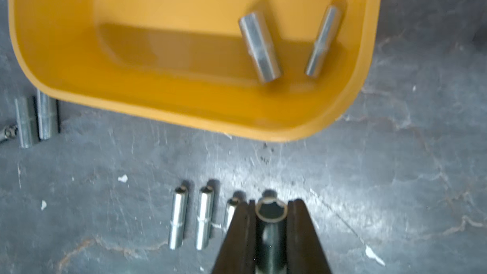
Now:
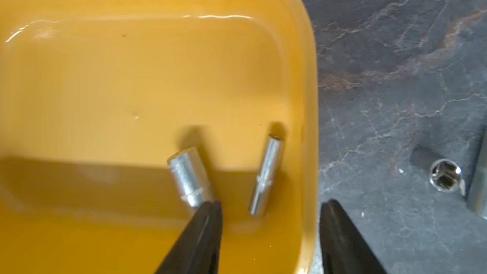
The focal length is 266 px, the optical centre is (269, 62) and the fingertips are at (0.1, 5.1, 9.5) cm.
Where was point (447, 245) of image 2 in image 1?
out of view
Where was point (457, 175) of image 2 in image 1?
out of view
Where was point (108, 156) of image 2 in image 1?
[185, 25]
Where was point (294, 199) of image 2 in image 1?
[347, 66]
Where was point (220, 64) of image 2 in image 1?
out of view
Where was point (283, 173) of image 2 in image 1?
[339, 43]
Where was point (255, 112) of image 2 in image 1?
out of view
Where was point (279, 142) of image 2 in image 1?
[339, 10]
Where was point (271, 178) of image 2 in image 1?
[327, 43]
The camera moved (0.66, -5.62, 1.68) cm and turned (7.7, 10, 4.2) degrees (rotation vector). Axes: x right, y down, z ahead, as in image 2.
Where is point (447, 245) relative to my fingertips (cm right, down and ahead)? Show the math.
Same point in image 1: out of view, so can't triangulate
Estimated depth ≈ 16.3 cm
Right of the camera ≈ 11.0 cm
Down from the camera ≈ 10.5 cm
From the fingertips = (right, down, depth) - fingertips = (11.0, 10.5, 16.3) - (0.1, 5.1, 9.5) = (10.9, 5.4, 6.8) cm
Would closing now pinch that exact spot? no
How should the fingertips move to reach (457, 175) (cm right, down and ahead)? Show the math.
Same point in image 1: out of view, so can't triangulate
Estimated depth ≈ 14.2 cm
Right of the camera ≈ 10.0 cm
Down from the camera ≈ 5.6 cm
From the fingertips = (right, down, depth) - fingertips = (10.0, 5.6, 14.2) - (0.1, 5.1, 9.5) = (9.9, 0.5, 4.7) cm
Would closing now pinch that exact spot? no
